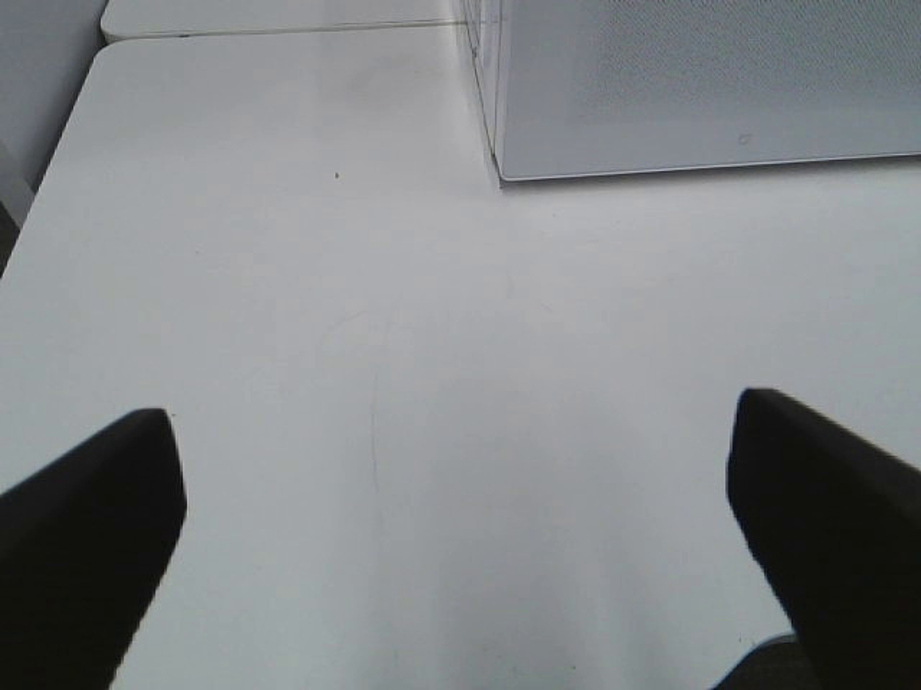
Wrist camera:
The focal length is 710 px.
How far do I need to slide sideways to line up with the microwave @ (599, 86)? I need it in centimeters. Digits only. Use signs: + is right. 9.9
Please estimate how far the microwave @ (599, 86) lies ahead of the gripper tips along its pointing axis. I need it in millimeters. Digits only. 388
